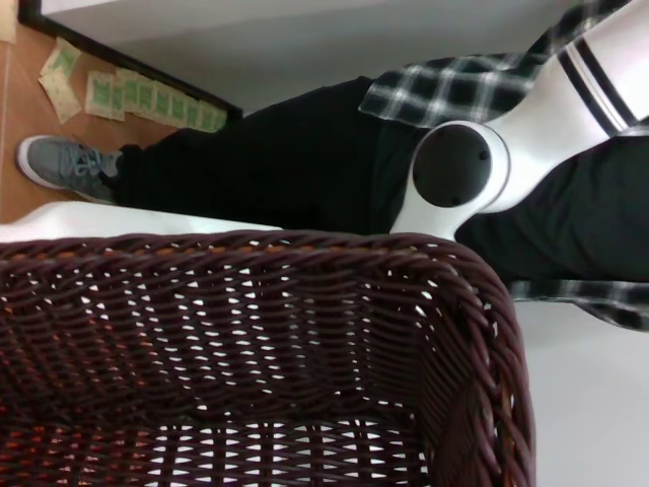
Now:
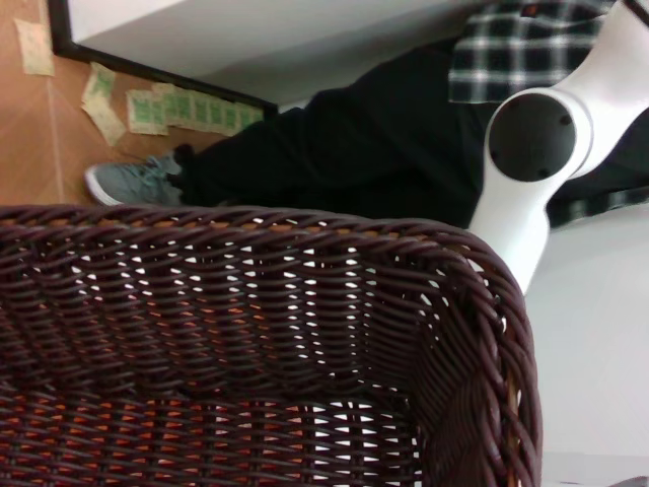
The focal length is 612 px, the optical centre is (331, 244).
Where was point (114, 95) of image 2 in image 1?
[74, 73]
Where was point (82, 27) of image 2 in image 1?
[53, 2]
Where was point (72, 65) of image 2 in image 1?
[36, 36]
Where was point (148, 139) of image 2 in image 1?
[102, 122]
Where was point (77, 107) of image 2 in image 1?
[34, 78]
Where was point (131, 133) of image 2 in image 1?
[85, 113]
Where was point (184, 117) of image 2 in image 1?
[144, 106]
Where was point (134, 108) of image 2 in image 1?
[93, 89]
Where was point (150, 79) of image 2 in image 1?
[115, 64]
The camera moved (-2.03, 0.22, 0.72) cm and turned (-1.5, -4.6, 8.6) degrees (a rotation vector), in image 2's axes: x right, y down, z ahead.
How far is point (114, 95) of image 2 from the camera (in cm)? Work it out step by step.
Match in image 1: (74, 73)
Lens distortion: small
With the camera's turn undone = (74, 73) rotated by (1.5, 4.6, -8.6) degrees = (105, 97)
Shift in x = 105 − 114 = -9 px, too small to triangulate
Depth by eye ≈ 142.7 cm
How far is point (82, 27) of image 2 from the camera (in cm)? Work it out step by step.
Match in image 1: (53, 2)
Lens distortion: small
With the camera's turn undone = (53, 2) rotated by (1.5, 4.6, -8.6) degrees = (75, 32)
Shift in x = 75 − 82 = -7 px, too small to triangulate
Depth by eye ≈ 129.4 cm
